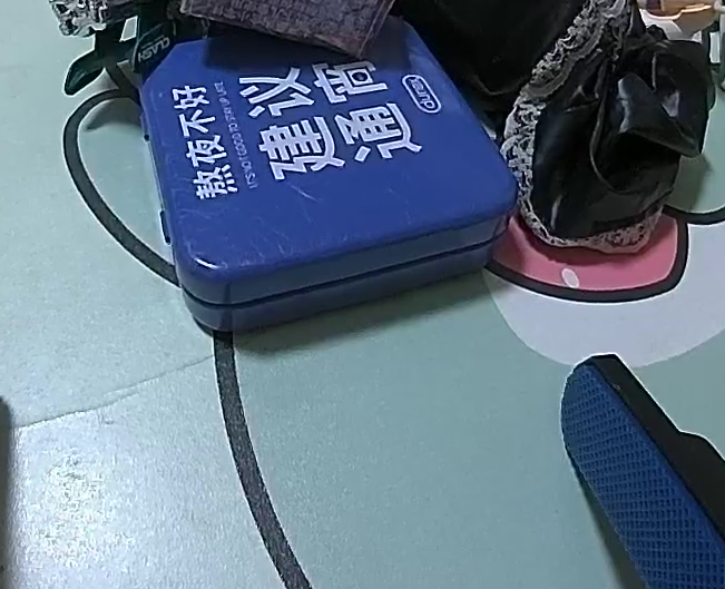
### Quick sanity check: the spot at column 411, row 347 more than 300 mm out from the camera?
no

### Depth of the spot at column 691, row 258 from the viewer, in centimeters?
14.8 cm

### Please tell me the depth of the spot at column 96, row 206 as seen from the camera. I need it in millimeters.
141 mm

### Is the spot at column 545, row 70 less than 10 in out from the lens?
yes

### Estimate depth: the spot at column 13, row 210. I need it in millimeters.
138 mm

